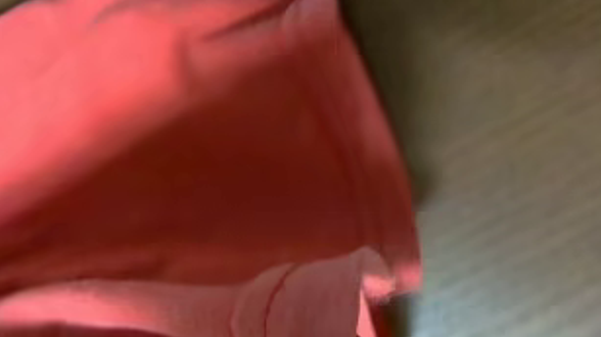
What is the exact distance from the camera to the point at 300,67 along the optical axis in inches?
8.25

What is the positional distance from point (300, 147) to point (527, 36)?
0.083m

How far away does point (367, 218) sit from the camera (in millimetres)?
215

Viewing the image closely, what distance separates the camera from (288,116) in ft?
0.698

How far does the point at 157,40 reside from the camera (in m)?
0.211

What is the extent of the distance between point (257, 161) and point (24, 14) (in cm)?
9.8

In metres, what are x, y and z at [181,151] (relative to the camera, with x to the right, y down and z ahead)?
(-0.041, -0.006, 0.222)

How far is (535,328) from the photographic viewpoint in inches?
8.35

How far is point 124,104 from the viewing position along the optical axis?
221mm

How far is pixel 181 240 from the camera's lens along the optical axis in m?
0.226

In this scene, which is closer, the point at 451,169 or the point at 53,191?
the point at 451,169

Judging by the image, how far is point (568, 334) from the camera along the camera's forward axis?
8.25 inches

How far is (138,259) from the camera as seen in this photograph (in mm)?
230

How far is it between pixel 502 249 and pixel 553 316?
2.7 centimetres

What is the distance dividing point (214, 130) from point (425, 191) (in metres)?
0.075

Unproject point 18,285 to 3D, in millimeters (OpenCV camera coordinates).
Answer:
(-107, 44, 242)

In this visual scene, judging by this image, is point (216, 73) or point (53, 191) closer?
point (216, 73)

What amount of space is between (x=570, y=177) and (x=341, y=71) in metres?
0.082

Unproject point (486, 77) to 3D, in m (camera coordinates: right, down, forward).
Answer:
(0.062, -0.030, 0.209)
